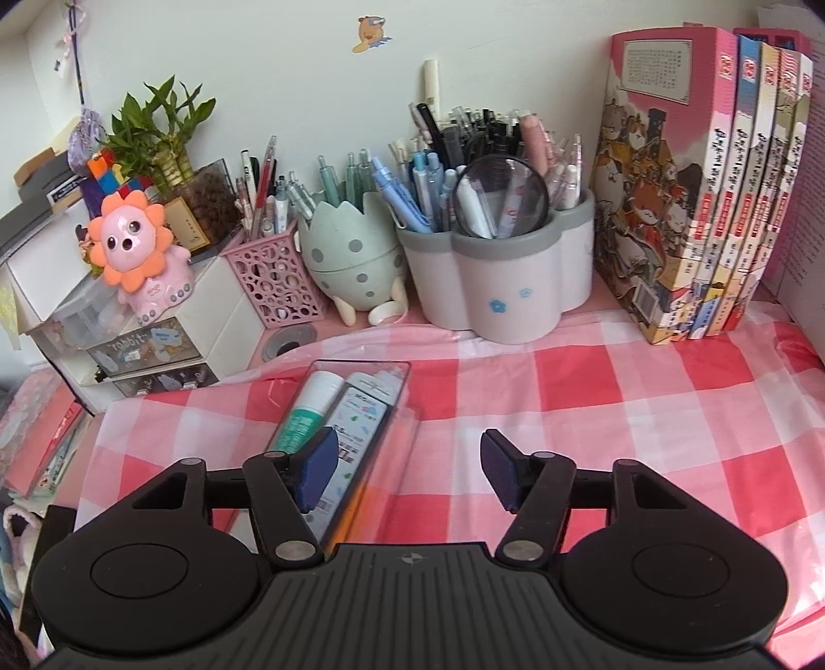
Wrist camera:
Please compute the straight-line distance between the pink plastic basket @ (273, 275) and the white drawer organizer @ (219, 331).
2.9 inches
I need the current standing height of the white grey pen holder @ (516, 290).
3.4 inches
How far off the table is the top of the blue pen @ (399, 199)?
5.3 inches
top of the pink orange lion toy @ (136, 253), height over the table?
7.4 inches
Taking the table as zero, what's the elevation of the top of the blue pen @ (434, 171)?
5.3 inches
